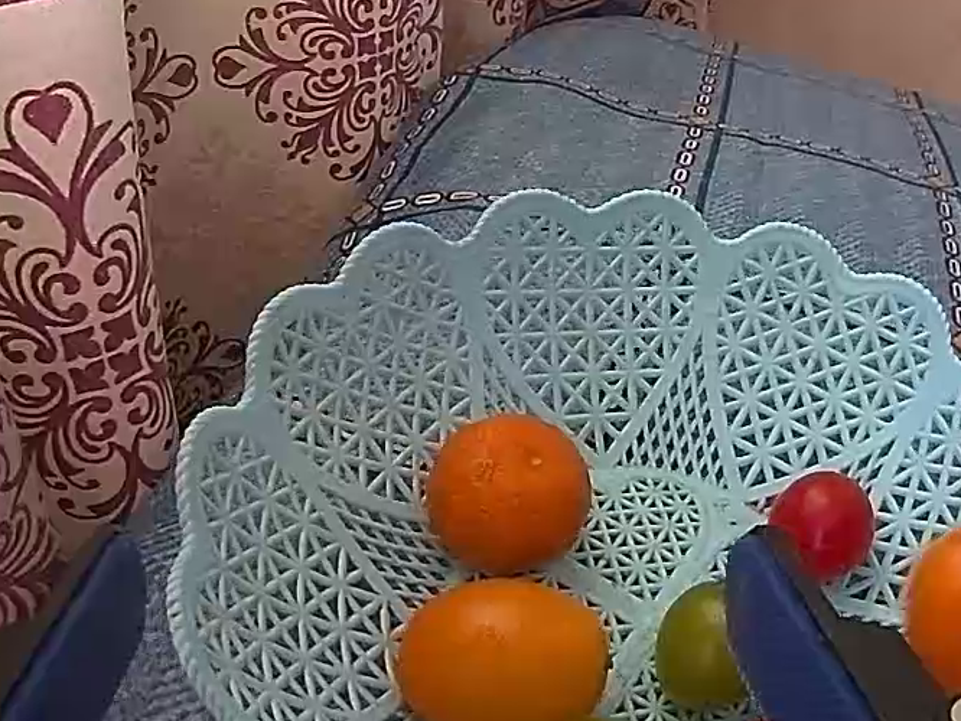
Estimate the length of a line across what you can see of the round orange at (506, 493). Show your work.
True size ≈ 3.9 cm
Opposite edges: (424, 493), (589, 493)
Apparent size = 589 − 424 = 165 px
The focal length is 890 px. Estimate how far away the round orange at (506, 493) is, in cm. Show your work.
Depth = focal length × true size ÷ apparent size = 890 × 3.9 ÷ 165 = 21.0 cm
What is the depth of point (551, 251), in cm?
24.9
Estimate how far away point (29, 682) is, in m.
0.078
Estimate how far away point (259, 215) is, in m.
0.406
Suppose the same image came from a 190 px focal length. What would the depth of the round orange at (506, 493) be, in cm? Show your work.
Depth = focal length × true size ÷ apparent size = 190 × 3.9 ÷ 165 = 4.5 cm
